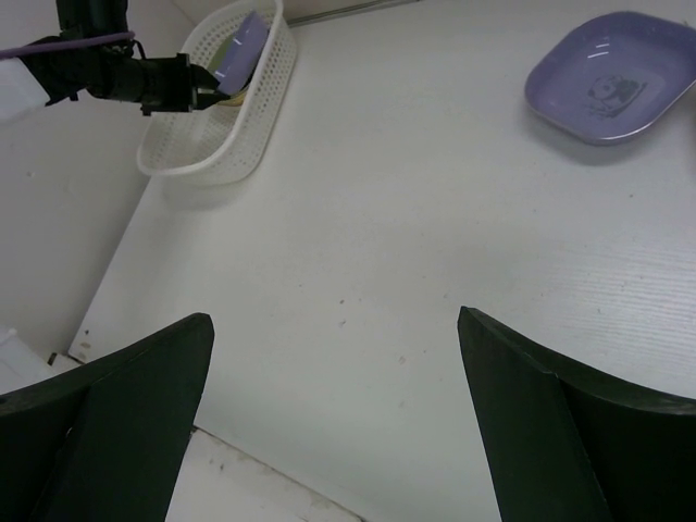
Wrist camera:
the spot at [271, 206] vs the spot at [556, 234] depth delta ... 215 mm.
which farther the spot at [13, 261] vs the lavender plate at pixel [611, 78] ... The spot at [13, 261].
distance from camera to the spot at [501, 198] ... 473 mm.
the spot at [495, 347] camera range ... 112 mm.
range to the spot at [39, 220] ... 728 mm.
